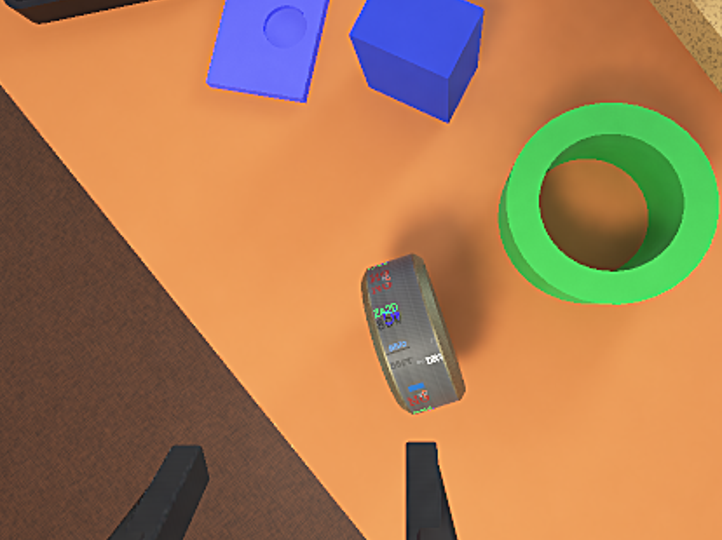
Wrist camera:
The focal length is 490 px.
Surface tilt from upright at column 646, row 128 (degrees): 90°
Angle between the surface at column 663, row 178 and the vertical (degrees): 0°
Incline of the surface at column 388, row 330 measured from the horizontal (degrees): 8°
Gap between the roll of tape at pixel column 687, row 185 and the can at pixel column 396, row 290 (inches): 2.0 in
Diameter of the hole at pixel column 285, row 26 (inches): 1.2 in
